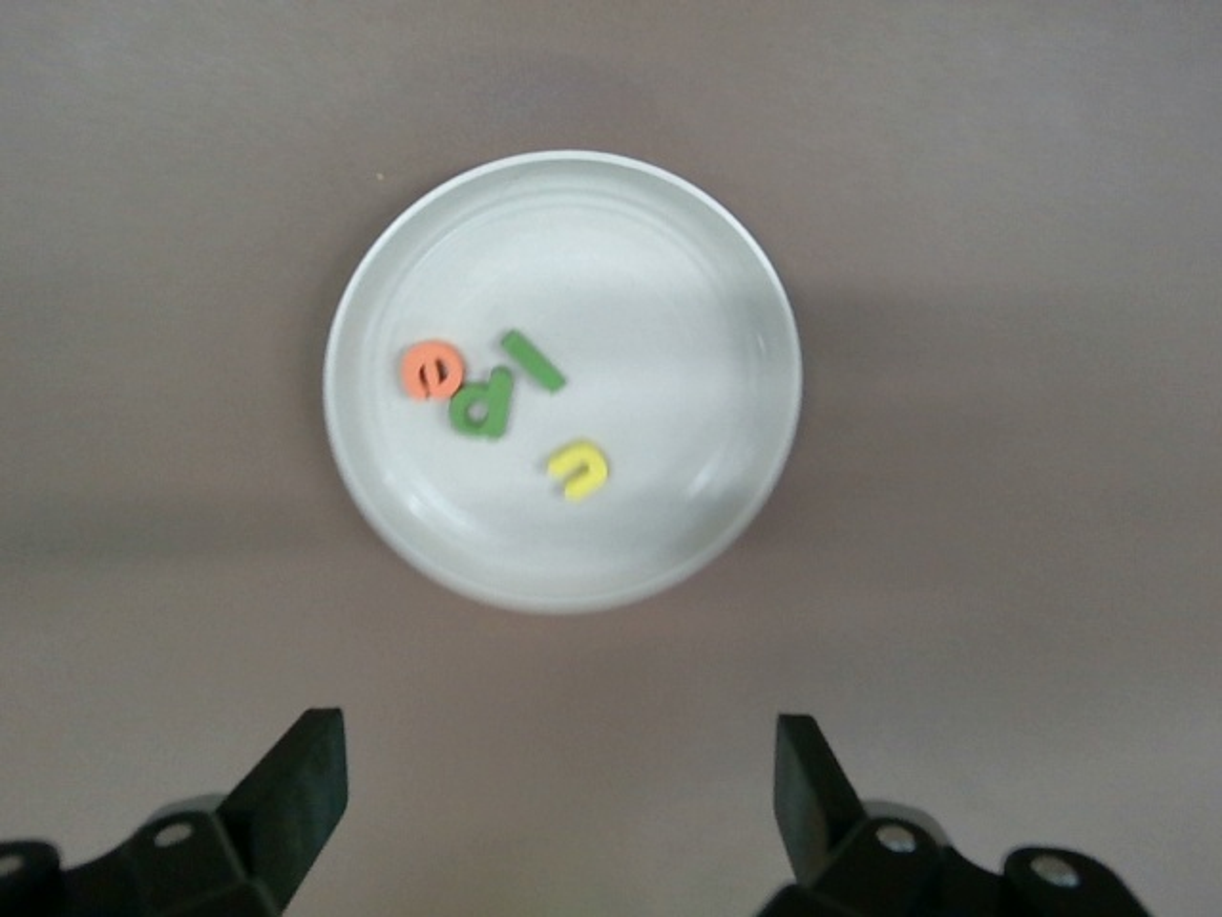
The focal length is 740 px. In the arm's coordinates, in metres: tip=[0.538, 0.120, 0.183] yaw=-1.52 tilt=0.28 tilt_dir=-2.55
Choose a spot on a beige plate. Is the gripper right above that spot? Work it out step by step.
Beige plate: at (726, 480)
Spot straight below the gripper: (527, 453)
Offset right in the picture ≈ 0.091 m
Offset up in the picture ≈ -0.017 m
Picture right, in the arm's axes = (cos(yaw), sin(yaw)) = (cos(-1.52), sin(-1.52)) = (0.051, -0.999)
Picture up, in the arm's axes = (-sin(yaw), cos(yaw)) = (0.999, 0.051)
Move = offset right × picture right + offset up × picture up = 0.091 × (0.051, -0.999) + (-0.017) × (0.999, 0.051) = (-0.012, -0.092) m
New position = tip + move = (0.538, 0.120) + (-0.012, -0.092) = (0.526, 0.028) m
Length of the move = √((-0.012)² + (-0.092)²) = 0.093 m
Lined up (within 0.02 m)? 0.093 ≥ 0.02, so no
